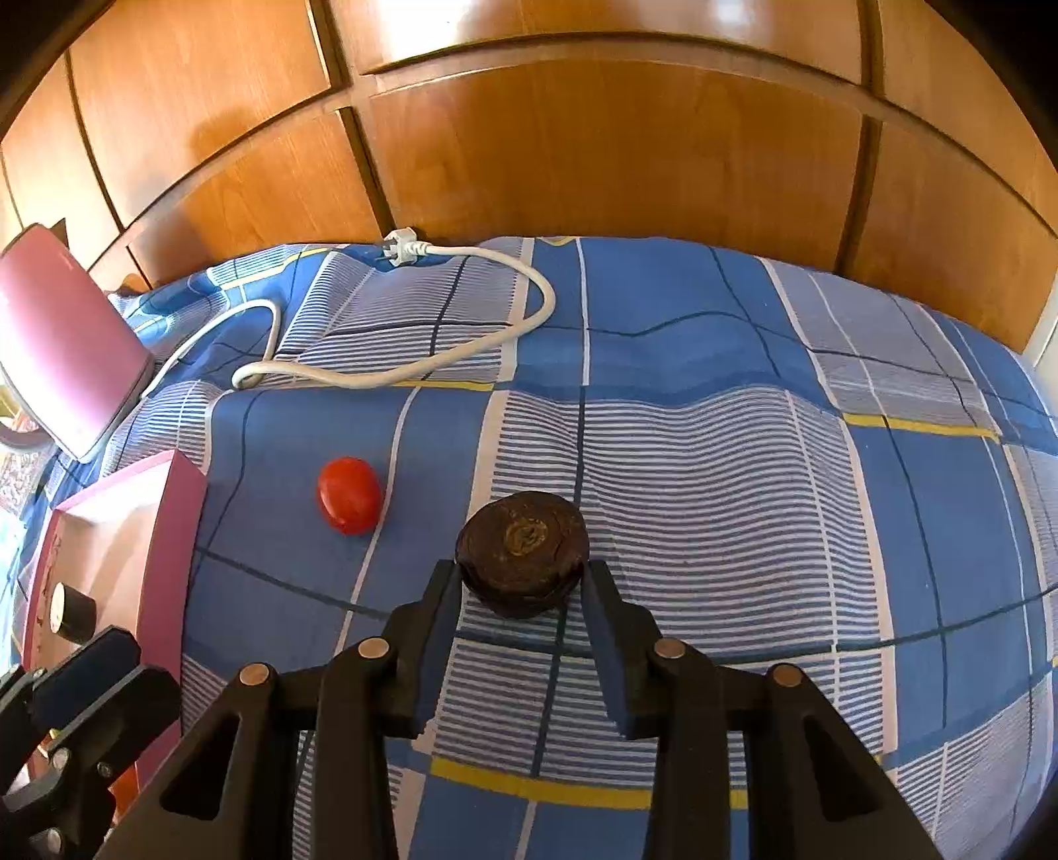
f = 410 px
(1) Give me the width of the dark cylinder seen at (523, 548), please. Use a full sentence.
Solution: From the image, the width of the dark cylinder seen at (523, 548) is estimated at 1.5 inches.
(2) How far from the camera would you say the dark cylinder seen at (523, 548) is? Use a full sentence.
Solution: The distance between the lens and the dark cylinder seen at (523, 548) is 4.5 inches.
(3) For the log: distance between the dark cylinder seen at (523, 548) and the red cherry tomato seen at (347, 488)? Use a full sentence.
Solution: The 3D distance between the dark cylinder seen at (523, 548) and the red cherry tomato seen at (347, 488) comes to 2.9 inches.
